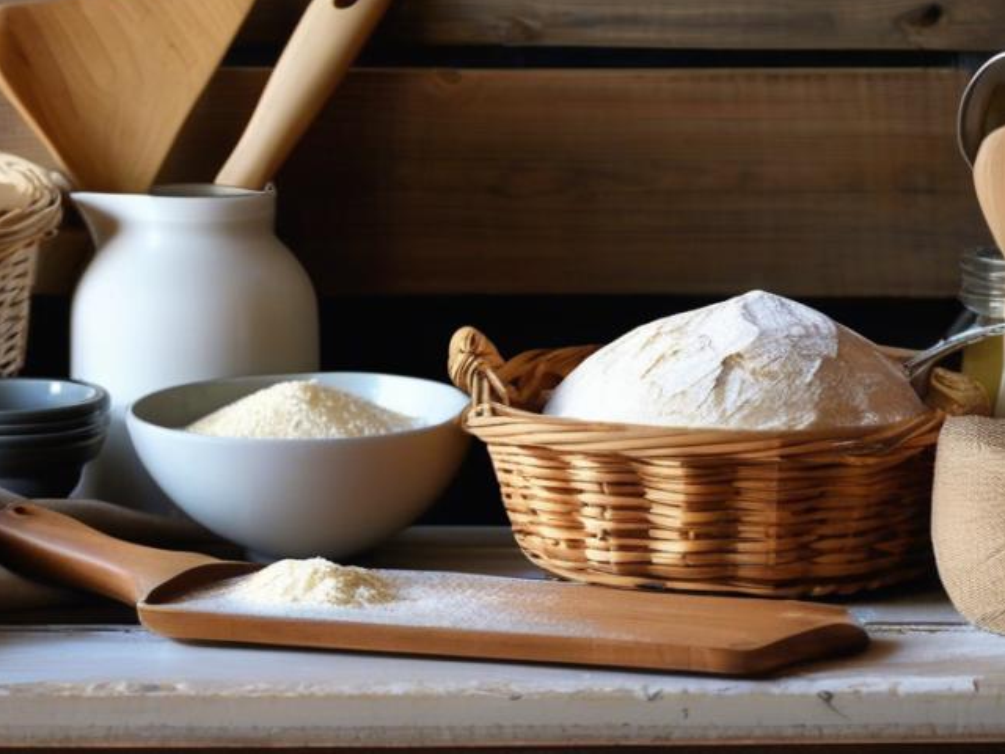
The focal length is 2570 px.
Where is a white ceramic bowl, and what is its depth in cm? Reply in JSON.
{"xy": [303, 470], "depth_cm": 125.8}
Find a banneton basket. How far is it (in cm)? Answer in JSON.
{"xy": [702, 489], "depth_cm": 121.1}
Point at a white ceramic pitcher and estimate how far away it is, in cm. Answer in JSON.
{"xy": [181, 307], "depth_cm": 140.2}
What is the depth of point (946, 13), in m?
1.533
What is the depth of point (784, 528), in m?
1.217
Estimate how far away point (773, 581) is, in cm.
122.7
